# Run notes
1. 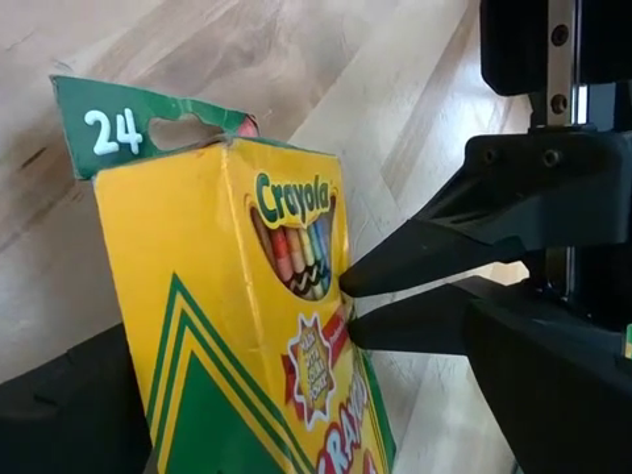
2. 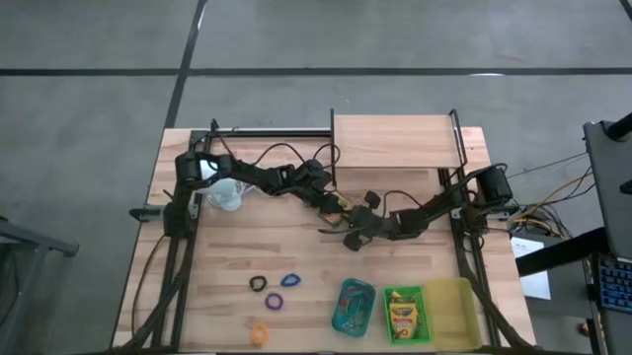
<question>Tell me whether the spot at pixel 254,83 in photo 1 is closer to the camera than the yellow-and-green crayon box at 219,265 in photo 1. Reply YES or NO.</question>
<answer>NO</answer>
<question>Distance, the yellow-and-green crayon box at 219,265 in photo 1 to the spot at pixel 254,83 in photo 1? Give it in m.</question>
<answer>Estimated: 0.080 meters.</answer>
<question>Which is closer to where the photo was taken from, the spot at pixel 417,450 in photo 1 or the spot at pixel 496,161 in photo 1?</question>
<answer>The nearer one is the spot at pixel 496,161 in photo 1.</answer>
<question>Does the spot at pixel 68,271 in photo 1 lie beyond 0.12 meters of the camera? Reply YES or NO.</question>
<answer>NO</answer>
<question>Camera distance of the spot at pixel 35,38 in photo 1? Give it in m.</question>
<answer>Its depth is about 0.082 meters.</answer>
